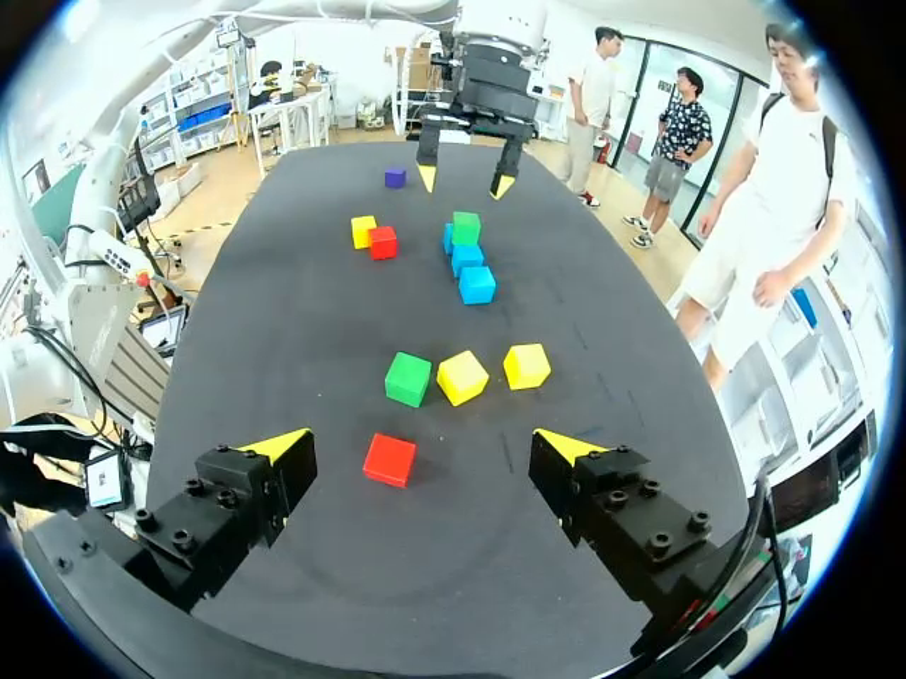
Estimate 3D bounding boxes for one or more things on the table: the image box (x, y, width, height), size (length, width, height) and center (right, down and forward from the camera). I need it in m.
- green cube: [385, 352, 47, 55]; [0.033, 0.032, 0.031]; [-0.036, 0.036, 0.245] m
- yellow cube: [437, 351, 53, 55]; [0.033, 0.032, 0.030]; [0.007, 0.036, 0.252] m
- yellow cube: [504, 344, 48, 46]; [0.033, 0.032, 0.029]; [0.066, 0.028, 0.270] m
- blue cube: [459, 266, 36, 40]; [0.033, 0.030, 0.030]; [0.025, -0.057, 0.325] m

